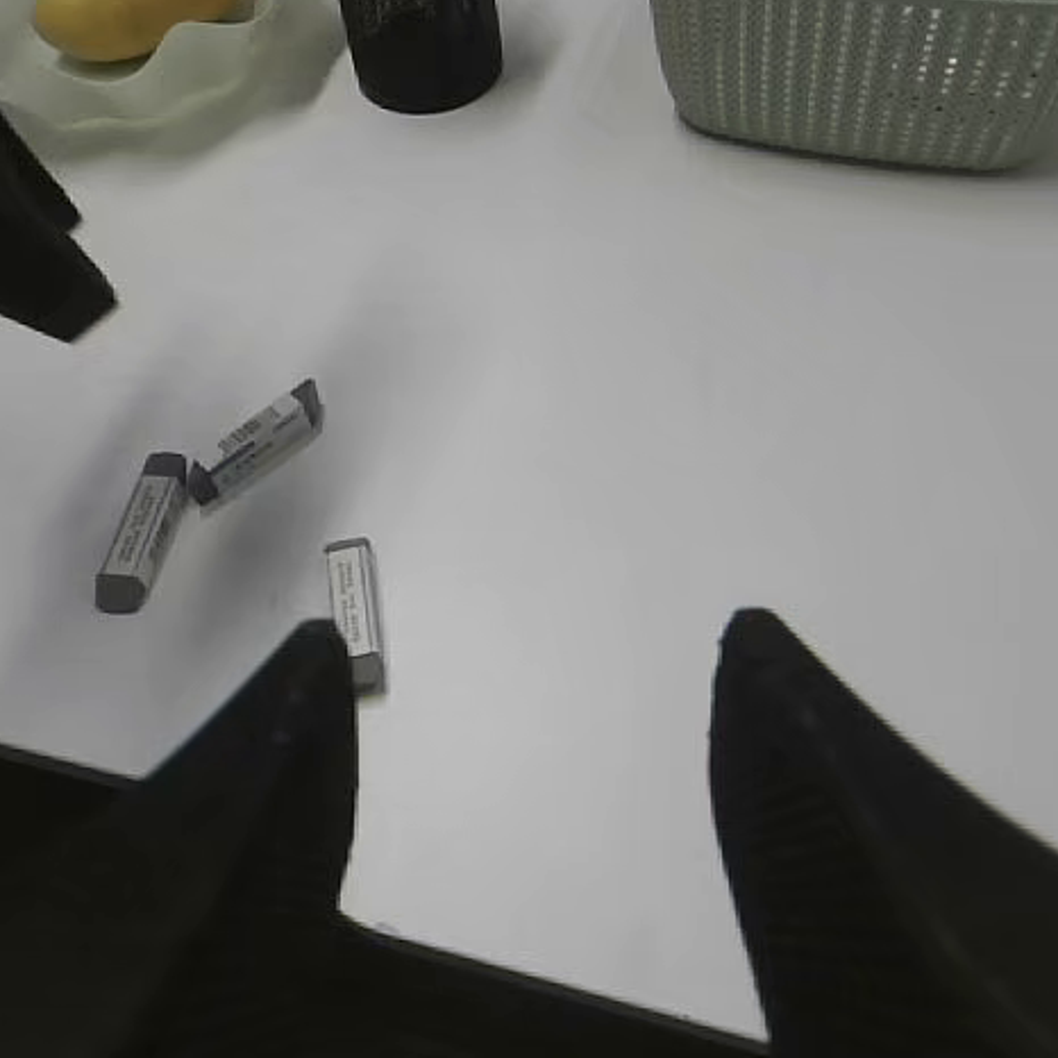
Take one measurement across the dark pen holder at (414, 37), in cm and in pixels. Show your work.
True size ≈ 7.4 cm
Edge pixels: (348, 42), (500, 42)
Apparent size = 500 - 348 = 152 px
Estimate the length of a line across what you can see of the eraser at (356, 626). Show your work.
True size ≈ 5.6 cm
Edge pixels: (348, 541), (364, 697)
Apparent size = sqrt((364 - 348)^2 + (697 - 541)^2) = 157 px
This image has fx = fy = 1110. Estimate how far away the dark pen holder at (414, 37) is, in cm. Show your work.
Distance = focal length * true size / apparent size = 1110 * 7.4 / 152 = 54.0 cm
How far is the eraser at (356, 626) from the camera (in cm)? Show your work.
Distance = focal length * true size / apparent size = 1110 * 5.6 / 157 = 39.6 cm
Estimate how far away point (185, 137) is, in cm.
55.8
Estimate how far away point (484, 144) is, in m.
0.538
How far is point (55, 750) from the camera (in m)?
0.367
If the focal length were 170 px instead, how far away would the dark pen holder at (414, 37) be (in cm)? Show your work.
Distance = focal length * true size / apparent size = 170 * 7.4 / 152 = 8.3 cm
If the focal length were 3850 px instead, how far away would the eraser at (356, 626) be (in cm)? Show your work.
Distance = focal length * true size / apparent size = 3850 * 5.6 / 157 = 137.3 cm
